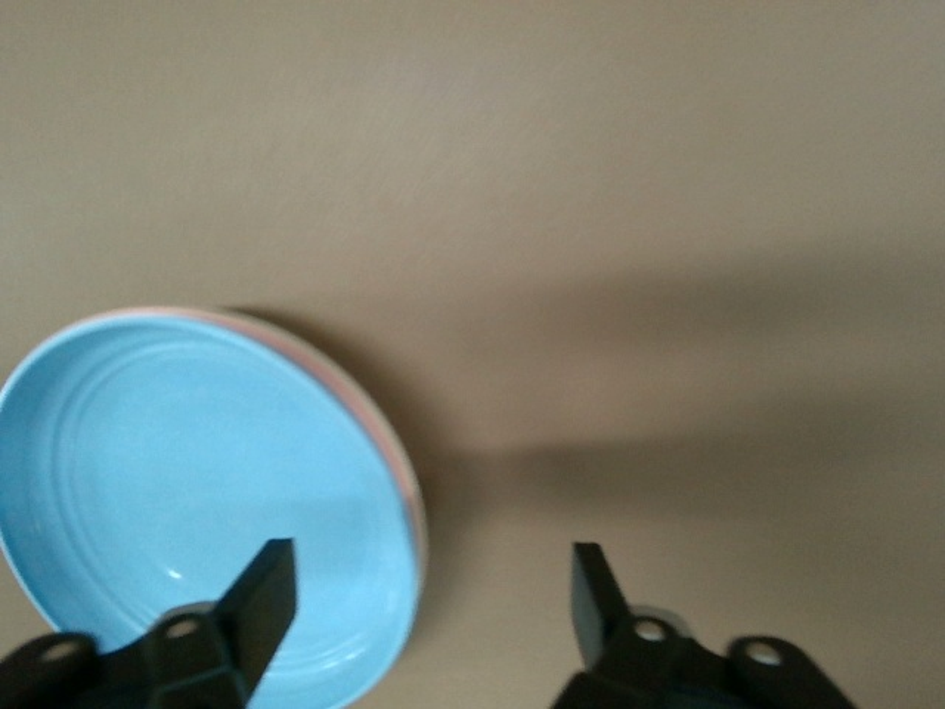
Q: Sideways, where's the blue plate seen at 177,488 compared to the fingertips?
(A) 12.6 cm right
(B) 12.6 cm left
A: B
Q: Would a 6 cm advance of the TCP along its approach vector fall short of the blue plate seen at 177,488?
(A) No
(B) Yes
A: B
